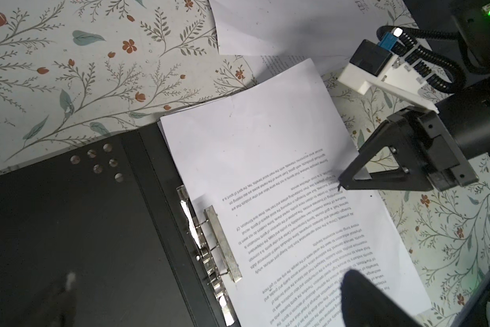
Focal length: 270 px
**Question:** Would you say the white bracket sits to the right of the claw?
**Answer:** yes

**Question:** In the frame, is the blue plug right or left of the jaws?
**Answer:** right

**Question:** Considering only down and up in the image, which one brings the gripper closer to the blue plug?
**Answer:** up

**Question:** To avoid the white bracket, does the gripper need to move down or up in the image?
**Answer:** down

